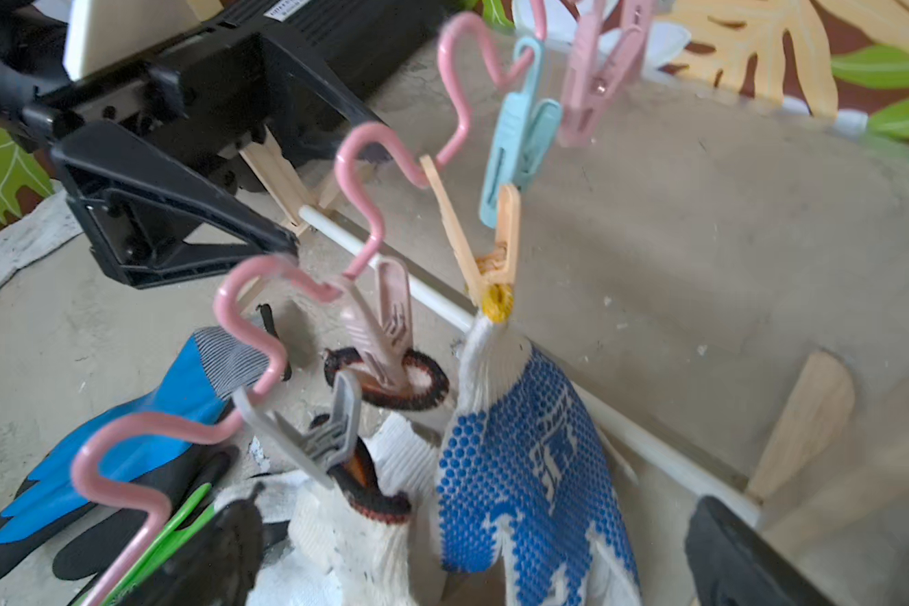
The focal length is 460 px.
Is the blue-dotted white glove at [526, 471] to the gripper's left or to its right? Use a full sentence. With the gripper as reference, the blue-dotted white glove at [526, 471] sits to the right.
Forward distance along the tool axis, fingertips to the blue-dotted white glove at [526, 471]? Use a full sentence. Measured along the approach axis, the fingertips are short of the blue-dotted white glove at [526, 471] by 2.8 inches.
